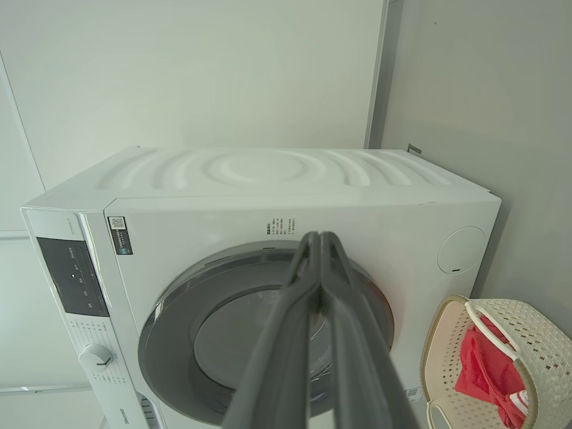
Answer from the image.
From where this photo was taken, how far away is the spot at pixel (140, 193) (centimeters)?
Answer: Around 51.3cm
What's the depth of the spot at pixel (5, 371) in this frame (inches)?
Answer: Around 46.9in
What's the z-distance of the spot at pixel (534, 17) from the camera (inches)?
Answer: Around 17.7in
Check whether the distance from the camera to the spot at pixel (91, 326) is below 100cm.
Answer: Yes
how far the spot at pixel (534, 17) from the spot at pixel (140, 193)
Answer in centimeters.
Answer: Around 70.8cm
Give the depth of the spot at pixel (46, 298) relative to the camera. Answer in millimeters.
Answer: Around 1089mm
